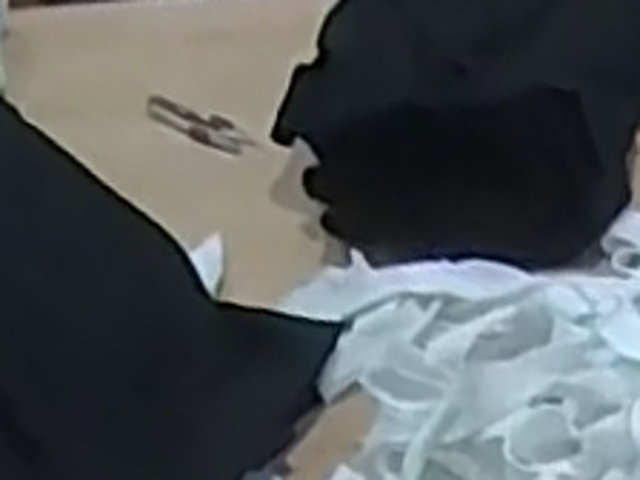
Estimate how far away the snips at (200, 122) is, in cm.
110.0
